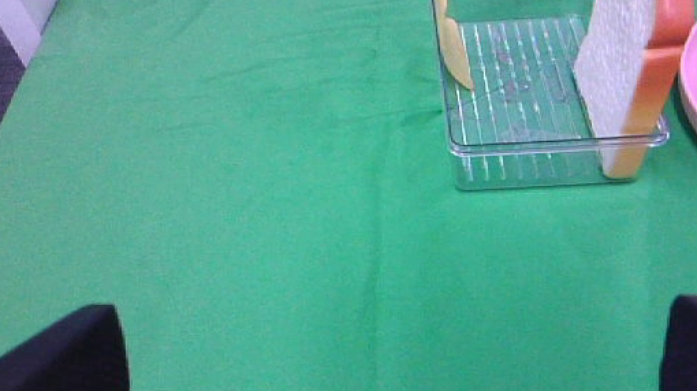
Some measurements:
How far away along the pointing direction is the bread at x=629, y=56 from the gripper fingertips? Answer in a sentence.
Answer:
The bread at x=629, y=56 lies ahead of the gripper tips, along the gripper axis, by 11.3 inches.
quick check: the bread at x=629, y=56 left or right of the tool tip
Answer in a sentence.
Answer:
Relative to my fingers, the bread at x=629, y=56 is on my right.
